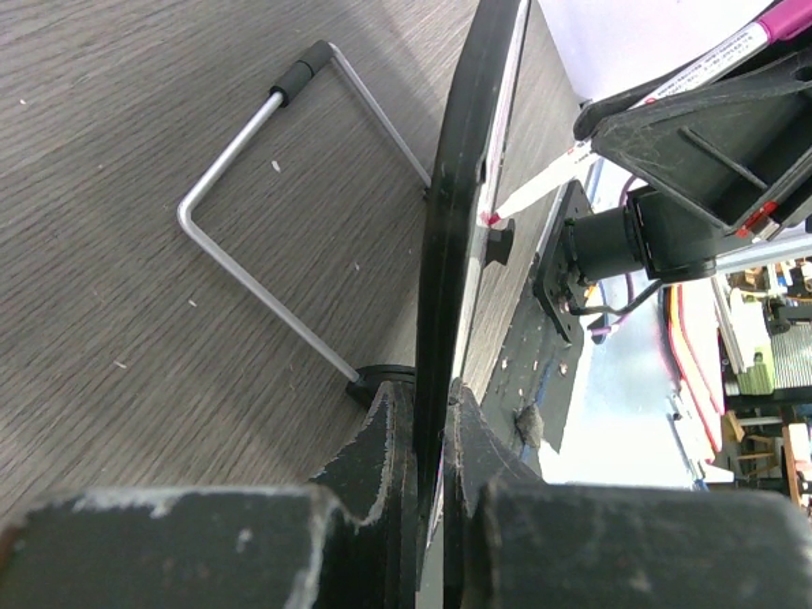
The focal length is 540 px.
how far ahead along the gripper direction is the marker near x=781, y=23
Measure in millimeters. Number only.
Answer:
145
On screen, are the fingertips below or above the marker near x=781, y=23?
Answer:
below
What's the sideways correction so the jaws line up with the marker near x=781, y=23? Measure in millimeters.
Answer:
right: 140
